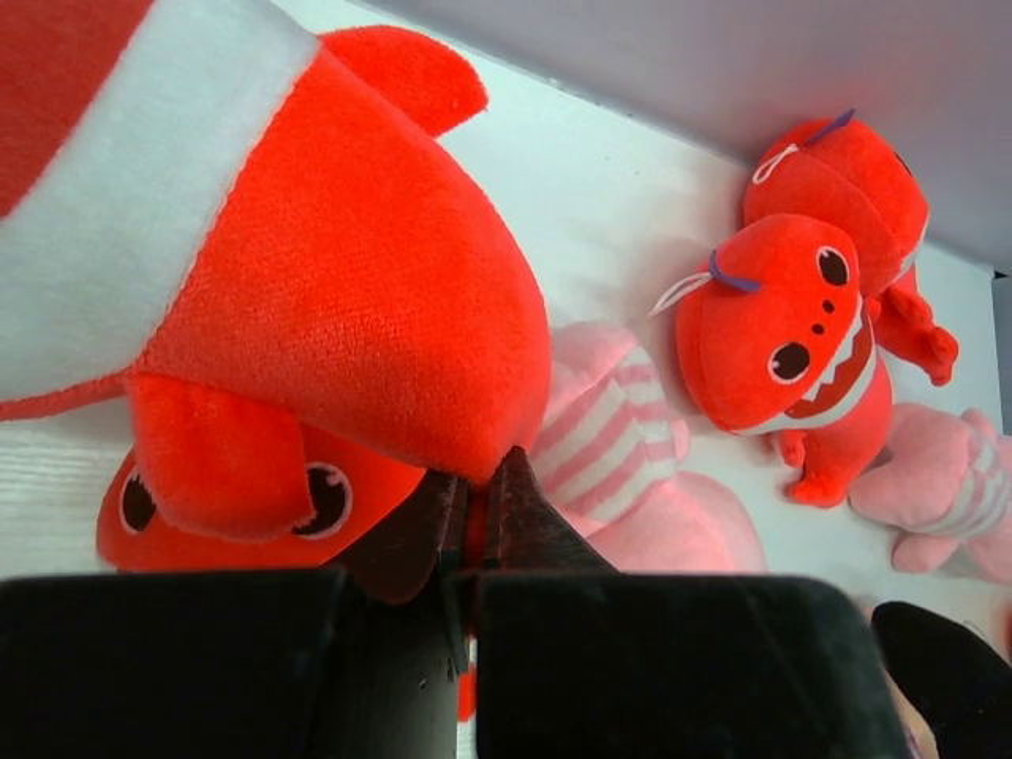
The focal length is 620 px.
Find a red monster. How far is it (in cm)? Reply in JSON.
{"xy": [775, 343], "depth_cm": 32.7}
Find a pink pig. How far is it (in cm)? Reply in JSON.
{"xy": [943, 483], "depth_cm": 41.7}
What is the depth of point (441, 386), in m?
0.12
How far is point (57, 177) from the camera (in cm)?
8.6
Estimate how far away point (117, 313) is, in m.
0.10
